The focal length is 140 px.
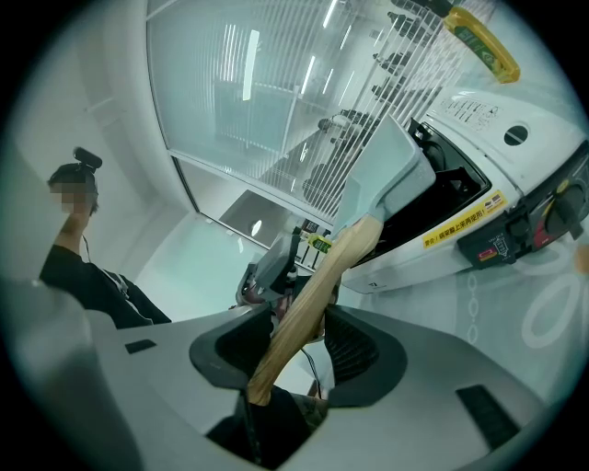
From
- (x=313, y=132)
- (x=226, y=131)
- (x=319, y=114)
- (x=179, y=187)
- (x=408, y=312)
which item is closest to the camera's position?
(x=408, y=312)

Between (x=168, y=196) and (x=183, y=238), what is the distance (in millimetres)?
708

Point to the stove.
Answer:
[496, 139]

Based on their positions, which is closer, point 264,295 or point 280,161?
point 264,295

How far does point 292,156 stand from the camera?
0.637 meters

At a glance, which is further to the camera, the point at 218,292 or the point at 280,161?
the point at 218,292

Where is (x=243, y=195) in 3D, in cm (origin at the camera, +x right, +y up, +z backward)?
(-86.5, 66.2, -214.6)

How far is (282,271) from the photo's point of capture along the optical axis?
0.436 feet

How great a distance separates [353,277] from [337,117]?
0.564m

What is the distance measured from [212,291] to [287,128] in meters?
1.603

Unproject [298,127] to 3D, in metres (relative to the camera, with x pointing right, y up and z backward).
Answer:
(0.010, 0.468, -0.510)

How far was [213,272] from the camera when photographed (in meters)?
1.403

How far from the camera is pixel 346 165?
56.0 centimetres

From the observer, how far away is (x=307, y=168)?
2.164ft

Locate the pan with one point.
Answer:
(386, 176)

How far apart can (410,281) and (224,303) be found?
1624mm

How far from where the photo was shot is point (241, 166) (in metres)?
0.794

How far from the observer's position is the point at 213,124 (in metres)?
0.593

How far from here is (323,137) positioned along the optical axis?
0.509 metres
